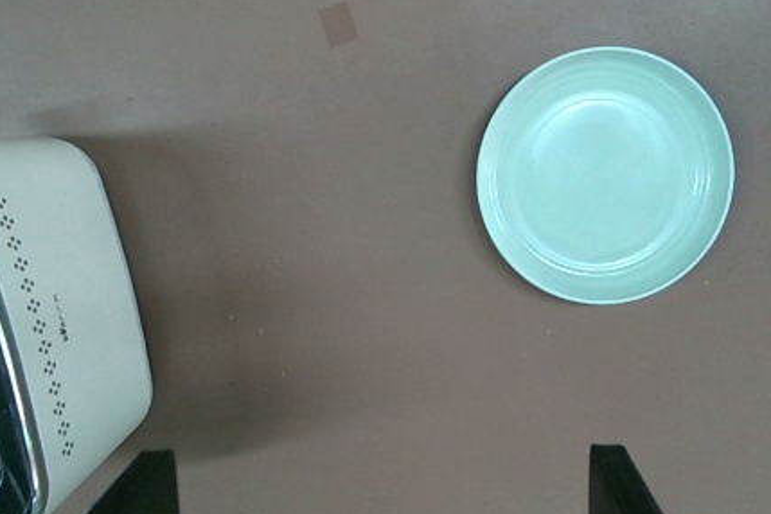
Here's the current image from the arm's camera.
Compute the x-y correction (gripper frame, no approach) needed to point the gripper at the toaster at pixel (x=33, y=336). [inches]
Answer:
left: 9.0 inches / down: 1.6 inches
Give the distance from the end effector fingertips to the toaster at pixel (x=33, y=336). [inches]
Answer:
roughly 13.2 inches
